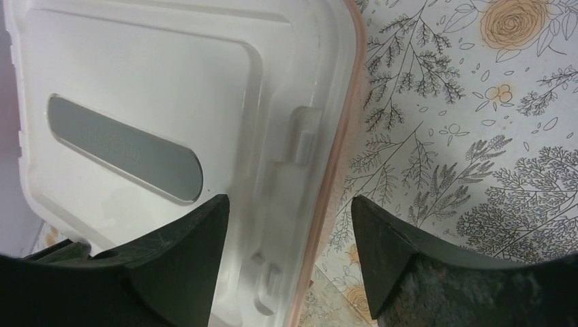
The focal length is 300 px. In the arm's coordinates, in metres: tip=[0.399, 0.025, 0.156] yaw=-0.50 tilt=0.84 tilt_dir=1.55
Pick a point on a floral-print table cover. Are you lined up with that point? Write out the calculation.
Floral-print table cover: pixel (464, 163)
Going straight down, the gripper lands at: (290, 203)
Error right in the image ≈ 0.082 m
Error up in the image ≈ 0.006 m
Image right, in the arm's axes = (cos(yaw), sin(yaw)) = (cos(-0.50), sin(-0.50)) = (0.878, -0.479)
Image up, in the arm's axes = (-sin(yaw), cos(yaw)) = (0.479, 0.878)
Move = error right × image right + error up × image up = 0.082 × (0.878, -0.479) + 0.006 × (0.479, 0.878) = (0.075, -0.034) m
Goal = tip + move = (0.399, 0.025) + (0.075, -0.034) = (0.474, -0.009) m
Distance to move = √(0.075² + (-0.034)²) = 0.082 m
Lined up (within 0.02 m)? 0.082 ≥ 0.02, so no
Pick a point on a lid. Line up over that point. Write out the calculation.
Lid: pixel (181, 92)
Going straight down, the gripper lands at: (290, 203)
Error right in the image ≈ -0.059 m
Error up in the image ≈ 0.058 m
Image right, in the arm's axes = (cos(yaw), sin(yaw)) = (cos(-0.50), sin(-0.50)) = (0.878, -0.479)
Image up, in the arm's axes = (-sin(yaw), cos(yaw)) = (0.479, 0.878)
Move = error right × image right + error up × image up = -0.059 × (0.878, -0.479) + 0.058 × (0.479, 0.878) = (-0.024, 0.079) m
Goal = tip + move = (0.399, 0.025) + (-0.024, 0.079) = (0.375, 0.104) m
Distance to move = √((-0.024)² + 0.079²) = 0.083 m
Already lined up (within 0.02 m)? 0.083 ≥ 0.02, so no
